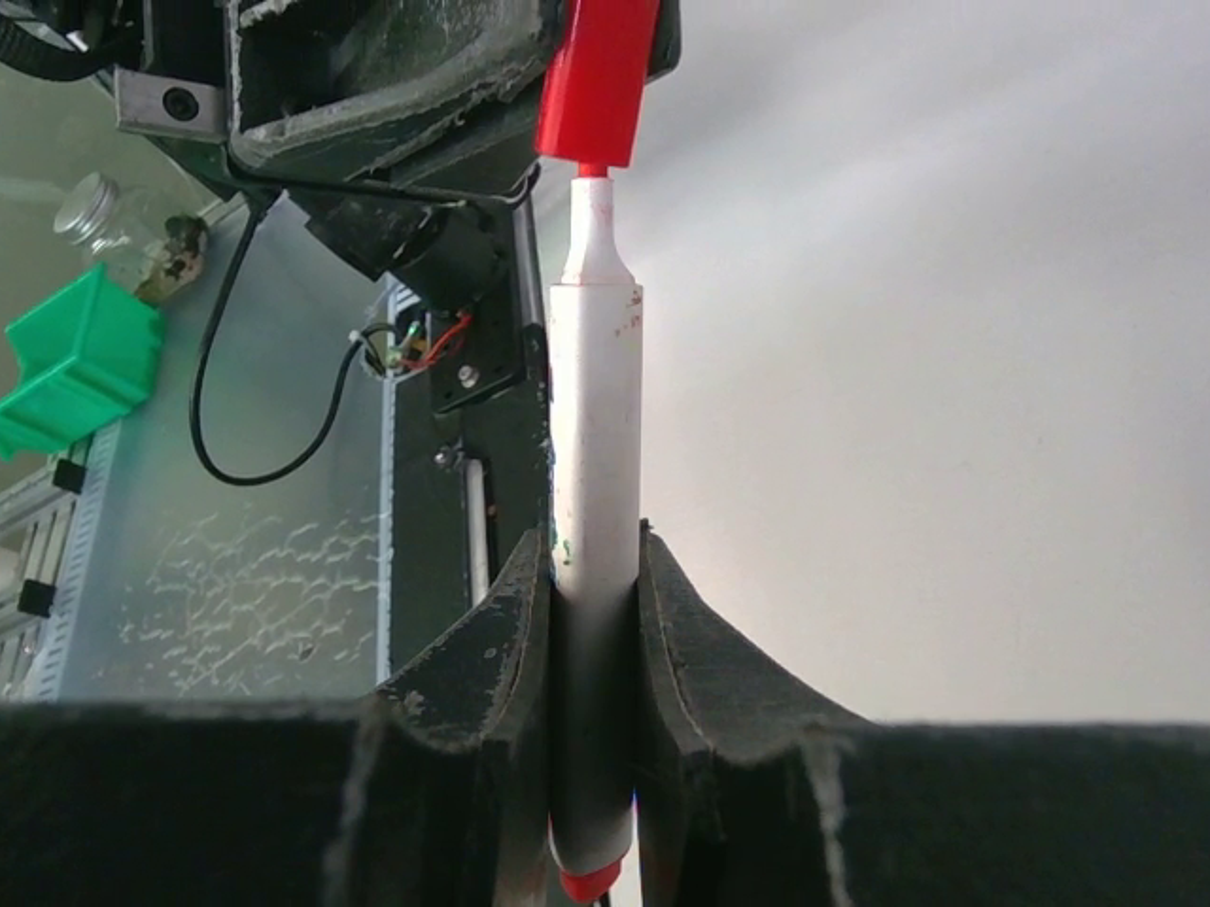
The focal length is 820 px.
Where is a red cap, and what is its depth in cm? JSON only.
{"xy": [596, 74], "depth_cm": 9.8}
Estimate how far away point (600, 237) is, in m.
0.107
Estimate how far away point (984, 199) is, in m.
0.402
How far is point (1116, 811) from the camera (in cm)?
3.2
